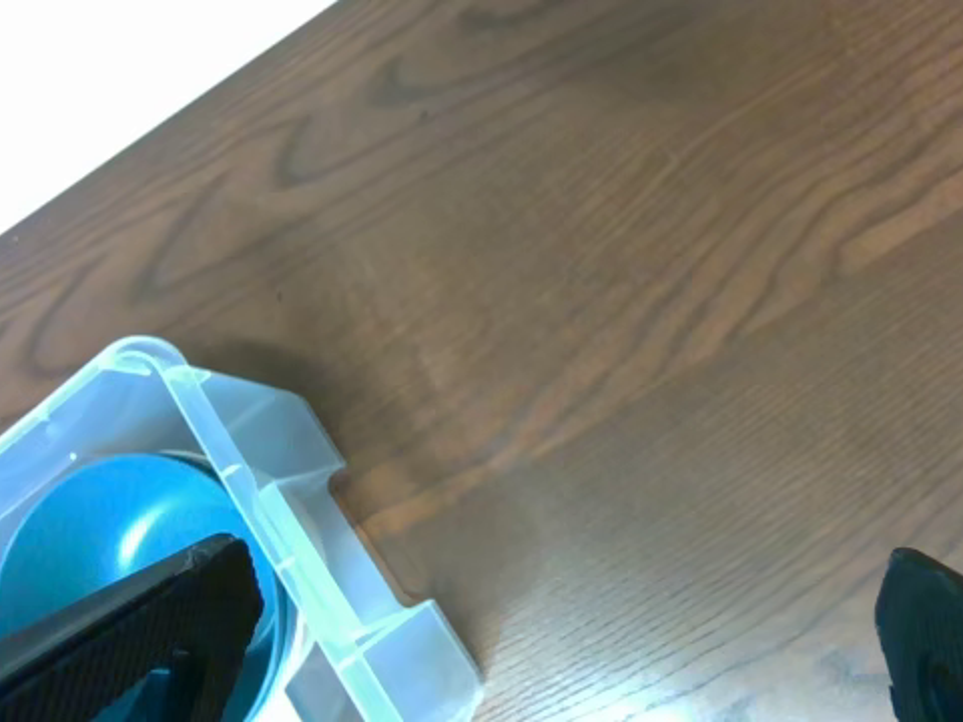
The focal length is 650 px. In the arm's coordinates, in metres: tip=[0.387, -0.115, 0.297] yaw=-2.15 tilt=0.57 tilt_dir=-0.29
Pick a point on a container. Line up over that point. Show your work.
Container: at (384, 670)
Going straight down, the gripper lands at: (649, 475)
Error right in the image ≈ -0.123 m
Error up in the image ≈ -0.091 m
Image right, in the arm's axes = (cos(yaw), sin(yaw)) = (cos(-2.15), sin(-2.15)) = (-0.547, -0.837)
Image up, in the arm's axes = (-sin(yaw), cos(yaw)) = (0.837, -0.547)
Move = error right * image right + error up * image up = -0.123 * (-0.547, -0.837) + (-0.091) * (0.837, -0.547) = (-0.009, 0.153) m
Target = tip + move = (0.387, -0.115) + (-0.009, 0.153) = (0.378, 0.038) m
Length of the move = sqrt((-0.009)^2 + 0.153^2) = 0.153 m
Lined up before moving (within 0.02 m)? 0.153 >= 0.02, so no
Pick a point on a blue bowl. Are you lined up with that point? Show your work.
Blue bowl: at (137, 504)
Going straight down, the gripper lands at: (649, 475)
Error right in the image ≈ -0.305 m
Error up in the image ≈ -0.021 m
Image right, in the arm's axes = (cos(yaw), sin(yaw)) = (cos(-2.15), sin(-2.15)) = (-0.547, -0.837)
Image up, in the arm's axes = (-sin(yaw), cos(yaw)) = (0.837, -0.547)
Move = error right * image right + error up * image up = -0.305 * (-0.547, -0.837) + (-0.021) * (0.837, -0.547) = (0.149, 0.267) m
Target = tip + move = (0.387, -0.115) + (0.149, 0.267) = (0.536, 0.152) m
Length of the move = sqrt(0.149^2 + 0.267^2) = 0.306 m
Lined up (within 0.02 m)? 0.306 >= 0.02, so no
